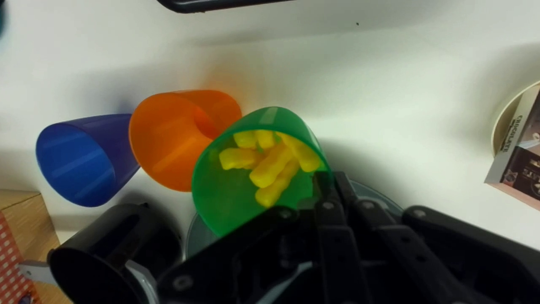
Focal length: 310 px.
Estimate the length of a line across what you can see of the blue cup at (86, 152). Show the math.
Actual size ≈ 8.1 cm
Edge pixels: (81, 118), (94, 207)
Size in pixels = √((94 - 81)² + (207 - 118)²) = 90 px
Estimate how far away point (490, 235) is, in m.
0.107
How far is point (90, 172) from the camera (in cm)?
31.4
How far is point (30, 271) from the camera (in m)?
0.363
